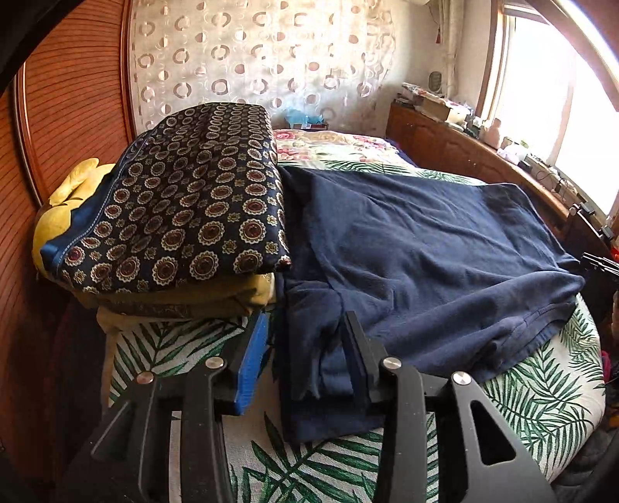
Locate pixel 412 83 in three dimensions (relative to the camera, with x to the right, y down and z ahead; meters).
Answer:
(1.058, -1.719, 1.674)

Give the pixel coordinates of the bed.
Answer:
[549, 391]

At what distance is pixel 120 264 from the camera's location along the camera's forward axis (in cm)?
11.4

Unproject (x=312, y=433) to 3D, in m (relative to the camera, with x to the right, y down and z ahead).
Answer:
(0.005, 0.107, 0.120)

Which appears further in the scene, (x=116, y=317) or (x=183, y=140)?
(x=183, y=140)

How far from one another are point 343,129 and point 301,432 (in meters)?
2.245

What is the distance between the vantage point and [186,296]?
13.8 centimetres

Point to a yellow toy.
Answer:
(58, 221)

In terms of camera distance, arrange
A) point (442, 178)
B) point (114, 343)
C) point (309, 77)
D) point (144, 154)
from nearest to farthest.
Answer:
point (114, 343) < point (144, 154) < point (442, 178) < point (309, 77)

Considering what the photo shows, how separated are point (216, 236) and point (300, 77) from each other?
2043 mm

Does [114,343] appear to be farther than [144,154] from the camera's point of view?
No

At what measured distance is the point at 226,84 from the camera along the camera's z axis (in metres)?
1.432

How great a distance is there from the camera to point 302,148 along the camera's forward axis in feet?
3.646

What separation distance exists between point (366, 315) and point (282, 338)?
6.5 centimetres

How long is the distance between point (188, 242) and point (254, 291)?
5.2 cm

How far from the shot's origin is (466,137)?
1194 mm

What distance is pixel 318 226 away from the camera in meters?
0.221

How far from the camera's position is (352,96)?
1.708 meters

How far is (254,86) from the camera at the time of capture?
1507 millimetres
